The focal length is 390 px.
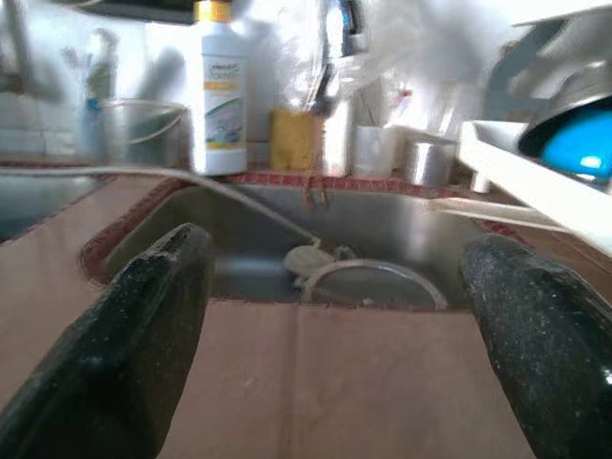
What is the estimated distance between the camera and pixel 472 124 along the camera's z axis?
1.730 ft

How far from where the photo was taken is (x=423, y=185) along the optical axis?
579mm

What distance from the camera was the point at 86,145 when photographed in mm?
566

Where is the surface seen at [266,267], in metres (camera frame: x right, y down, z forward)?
(-0.062, 0.059, 0.606)

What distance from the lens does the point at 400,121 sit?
0.563 metres

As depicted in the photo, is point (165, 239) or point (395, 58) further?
point (395, 58)

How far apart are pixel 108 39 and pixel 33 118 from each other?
22.5 centimetres

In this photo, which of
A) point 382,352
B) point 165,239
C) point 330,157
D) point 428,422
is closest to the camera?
point 165,239

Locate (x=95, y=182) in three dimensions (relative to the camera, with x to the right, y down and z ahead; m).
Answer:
(-0.303, -0.067, 0.552)

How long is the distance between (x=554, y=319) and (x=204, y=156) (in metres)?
0.521

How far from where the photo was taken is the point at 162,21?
561 mm

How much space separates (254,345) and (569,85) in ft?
1.593

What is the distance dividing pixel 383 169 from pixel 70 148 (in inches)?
20.19

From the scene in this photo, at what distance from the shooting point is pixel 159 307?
0.066 meters

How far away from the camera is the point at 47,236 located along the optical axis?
349 mm

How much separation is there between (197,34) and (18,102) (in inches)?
13.48

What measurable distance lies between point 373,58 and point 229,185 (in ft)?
0.875

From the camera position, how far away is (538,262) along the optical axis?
0.078 m

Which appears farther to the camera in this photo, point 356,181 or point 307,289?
point 356,181

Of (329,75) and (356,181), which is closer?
(329,75)

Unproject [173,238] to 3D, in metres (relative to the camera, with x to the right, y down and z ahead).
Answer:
(-0.030, 0.002, 0.086)

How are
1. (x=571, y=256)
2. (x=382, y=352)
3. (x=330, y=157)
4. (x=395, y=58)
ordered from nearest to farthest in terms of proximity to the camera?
(x=382, y=352), (x=571, y=256), (x=395, y=58), (x=330, y=157)

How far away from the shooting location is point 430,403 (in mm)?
195
